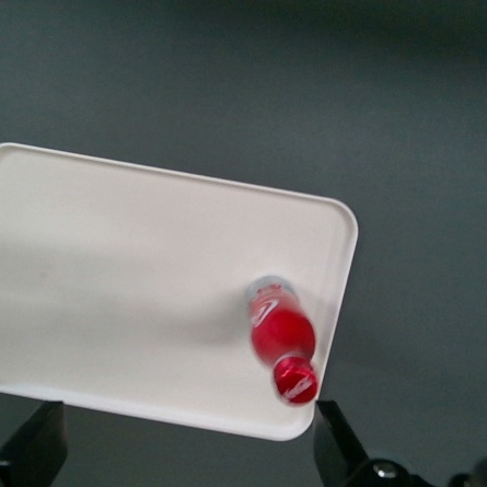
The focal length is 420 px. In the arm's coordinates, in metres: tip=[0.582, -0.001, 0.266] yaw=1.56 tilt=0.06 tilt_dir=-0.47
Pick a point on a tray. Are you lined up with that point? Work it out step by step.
Tray: pixel (108, 285)
Spot straight below the gripper: (211, 264)
Offset right in the picture: about -0.108 m
Offset up in the picture: about -0.020 m
Picture right, in the arm's axes = (cos(yaw), sin(yaw)) = (cos(1.56), sin(1.56)) = (0.011, 1.000)
Picture up, in the arm's axes = (-sin(yaw), cos(yaw)) = (-1.000, 0.011)
Move = offset right * picture right + offset up * picture up = -0.108 * (0.011, 1.000) + (-0.020) * (-1.000, 0.011) = (0.019, -0.108) m
New position = tip + move = (0.582, -0.001) + (0.019, -0.108) = (0.601, -0.109) m
Length of the move = sqrt(0.019^2 + (-0.108)^2) = 0.110 m
Lined up (within 0.02 m)? 0.110 >= 0.02, so no
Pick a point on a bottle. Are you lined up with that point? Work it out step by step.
Bottle: pixel (281, 334)
Spot straight below the gripper: (211, 264)
Offset right in the picture: about 0.055 m
Offset up in the picture: about -0.031 m
Picture right, in the arm's axes = (cos(yaw), sin(yaw)) = (cos(1.56), sin(1.56)) = (0.011, 1.000)
Picture up, in the arm's axes = (-sin(yaw), cos(yaw)) = (-1.000, 0.011)
Move = offset right * picture right + offset up * picture up = 0.055 * (0.011, 1.000) + (-0.031) * (-1.000, 0.011) = (0.032, 0.055) m
New position = tip + move = (0.582, -0.001) + (0.032, 0.055) = (0.614, 0.054) m
Length of the move = sqrt(0.032^2 + 0.055^2) = 0.064 m
Lined up (within 0.02 m)? 0.064 >= 0.02, so no
